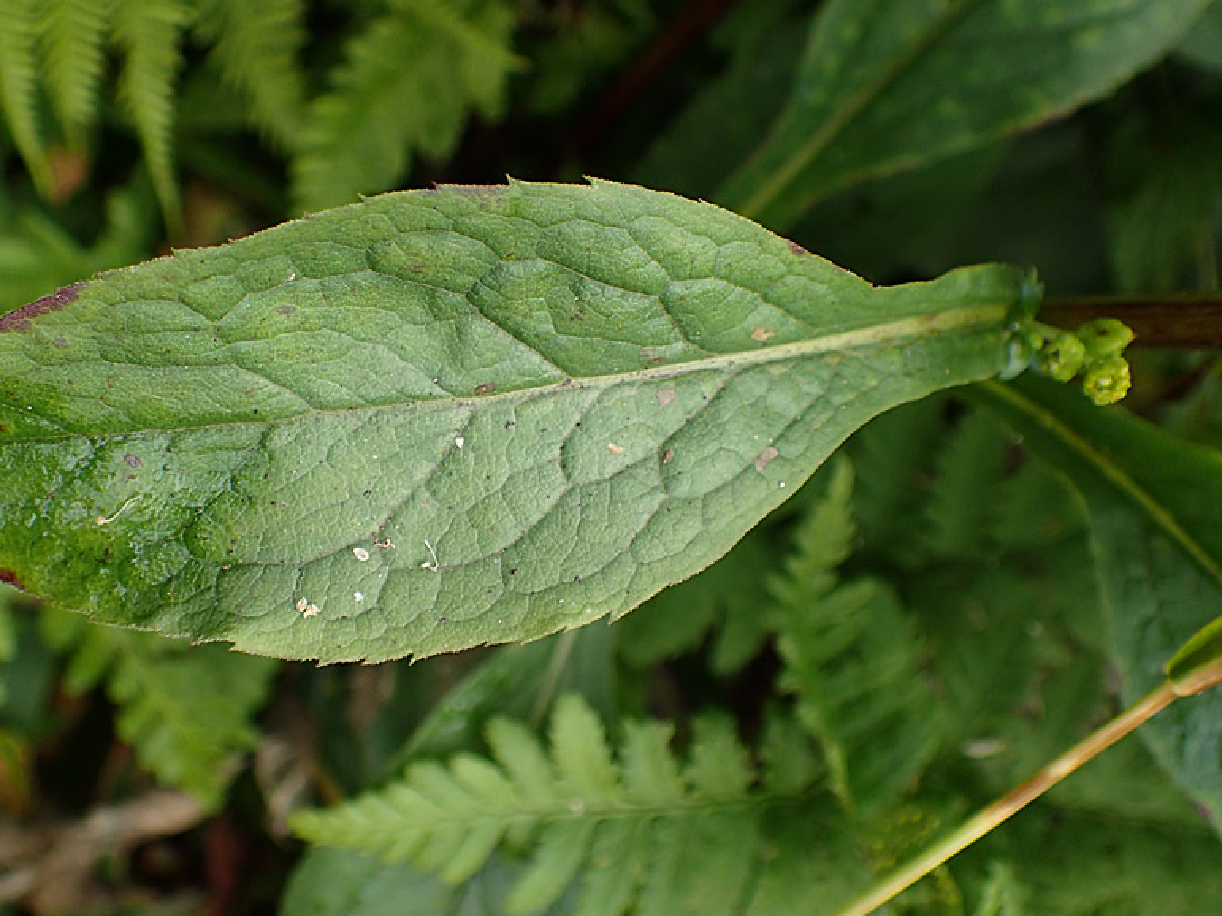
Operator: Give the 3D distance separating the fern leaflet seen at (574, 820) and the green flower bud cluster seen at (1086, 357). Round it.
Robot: around 6 centimetres
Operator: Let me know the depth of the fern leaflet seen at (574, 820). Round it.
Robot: around 12 centimetres
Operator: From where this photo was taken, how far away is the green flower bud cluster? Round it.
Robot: around 9 centimetres
